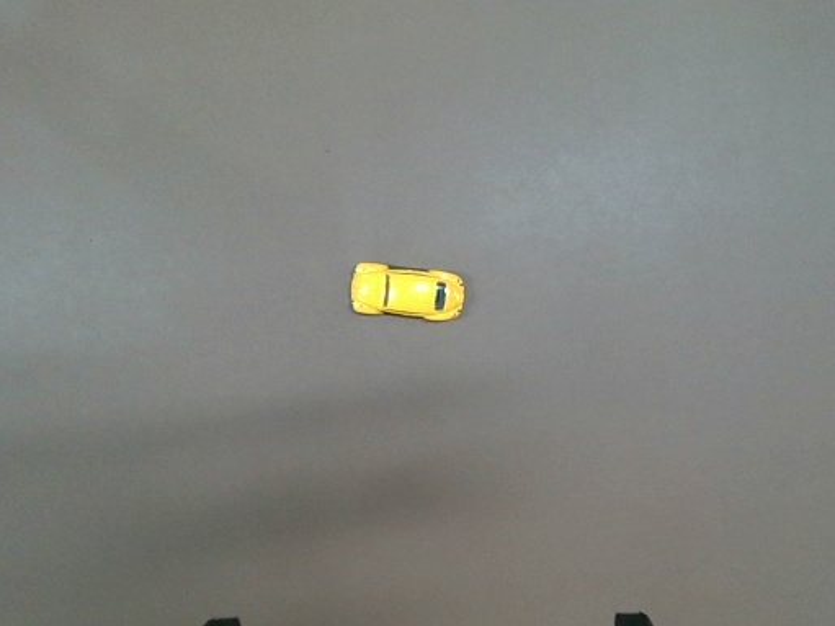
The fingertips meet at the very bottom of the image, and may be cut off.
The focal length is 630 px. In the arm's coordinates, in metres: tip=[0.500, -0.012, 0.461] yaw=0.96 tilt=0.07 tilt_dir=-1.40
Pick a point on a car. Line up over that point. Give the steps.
Car: pixel (430, 295)
Spot straight below the gripper: (480, 378)
Offset right in the picture: about -0.044 m
Offset up in the picture: about 0.082 m
Picture right, in the arm's axes = (cos(yaw), sin(yaw)) = (cos(0.96), sin(0.96)) = (0.574, 0.819)
Picture up, in the arm's axes = (-sin(yaw), cos(yaw)) = (-0.819, 0.574)
Move = offset right * picture right + offset up * picture up = -0.044 * (0.574, 0.819) + 0.082 * (-0.819, 0.574) = (-0.092, 0.011) m
Target = tip + move = (0.500, -0.012) + (-0.092, 0.011) = (0.408, -0.001) m
Length of the move = sqrt((-0.092)^2 + 0.011^2) = 0.093 m
Lined up before the move (within 0.02 m)? 0.093 >= 0.02, so no
